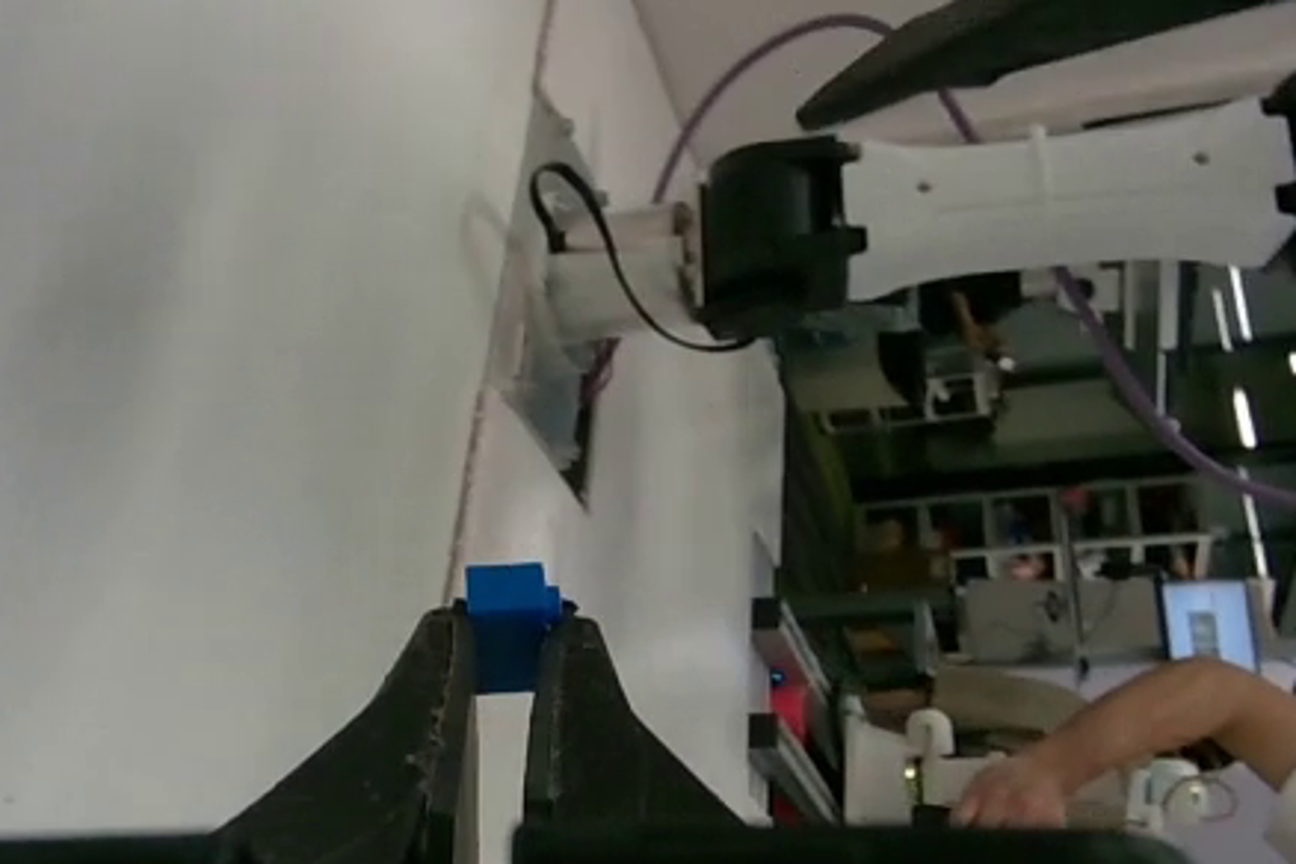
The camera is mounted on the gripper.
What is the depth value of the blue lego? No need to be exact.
139 millimeters

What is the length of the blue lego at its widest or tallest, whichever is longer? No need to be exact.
15 millimeters

